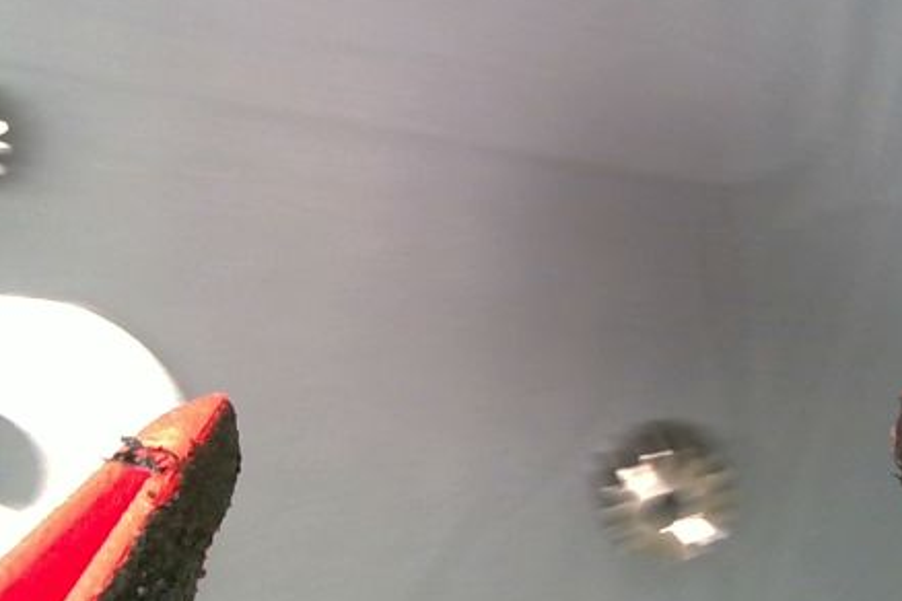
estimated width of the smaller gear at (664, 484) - 60 mm
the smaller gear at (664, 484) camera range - 338 mm
